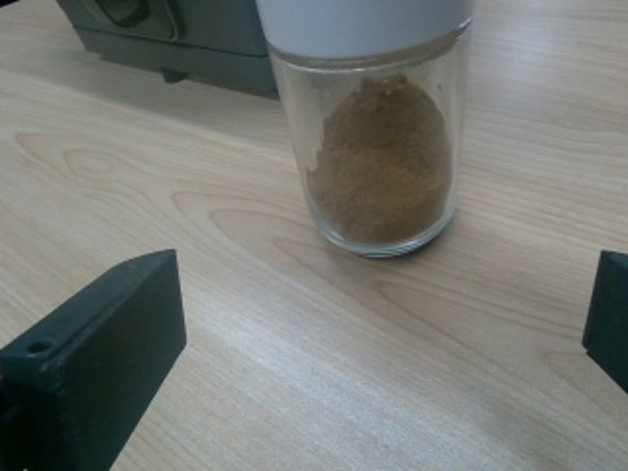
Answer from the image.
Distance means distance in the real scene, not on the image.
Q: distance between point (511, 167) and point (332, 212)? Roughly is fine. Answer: around 0.09 m
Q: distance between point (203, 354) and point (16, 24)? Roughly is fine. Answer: around 0.52 m
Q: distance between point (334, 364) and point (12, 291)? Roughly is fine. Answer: around 0.14 m
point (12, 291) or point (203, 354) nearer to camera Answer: point (203, 354)
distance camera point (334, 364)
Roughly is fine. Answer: around 0.13 m
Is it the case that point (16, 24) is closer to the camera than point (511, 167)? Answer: nope
